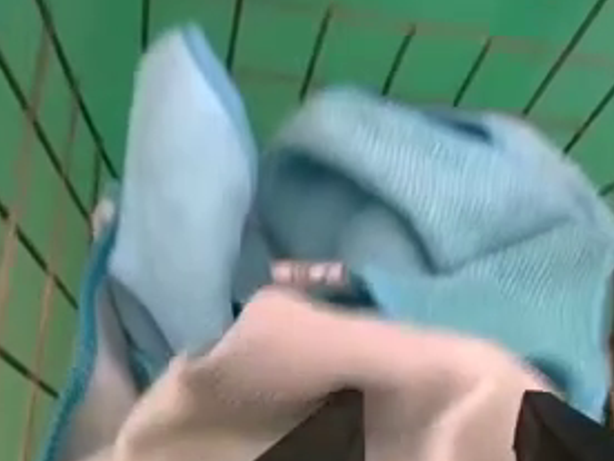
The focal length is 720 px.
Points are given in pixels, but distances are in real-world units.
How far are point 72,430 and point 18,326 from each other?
0.090m

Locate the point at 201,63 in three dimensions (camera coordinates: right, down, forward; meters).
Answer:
(-0.027, -0.043, 0.196)

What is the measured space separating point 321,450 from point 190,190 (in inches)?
4.51

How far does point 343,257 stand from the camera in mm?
206

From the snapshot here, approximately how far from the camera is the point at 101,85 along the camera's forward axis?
0.298 meters

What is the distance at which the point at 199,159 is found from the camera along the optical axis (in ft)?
0.616

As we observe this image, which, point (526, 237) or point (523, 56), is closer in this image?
point (526, 237)

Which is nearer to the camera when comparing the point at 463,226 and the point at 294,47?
the point at 463,226

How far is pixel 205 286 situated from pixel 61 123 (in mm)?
138

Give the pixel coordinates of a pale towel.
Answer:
(303, 370)

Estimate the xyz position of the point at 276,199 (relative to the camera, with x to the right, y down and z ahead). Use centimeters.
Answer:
(-0.8, -0.9, 21.6)

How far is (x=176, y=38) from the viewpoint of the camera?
199 mm

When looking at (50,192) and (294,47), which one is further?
(294,47)

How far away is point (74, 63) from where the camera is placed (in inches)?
11.80

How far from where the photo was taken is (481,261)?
0.203 meters

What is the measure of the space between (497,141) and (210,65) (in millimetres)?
89

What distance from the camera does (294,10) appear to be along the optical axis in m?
0.338

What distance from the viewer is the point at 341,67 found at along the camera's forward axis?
0.331 metres
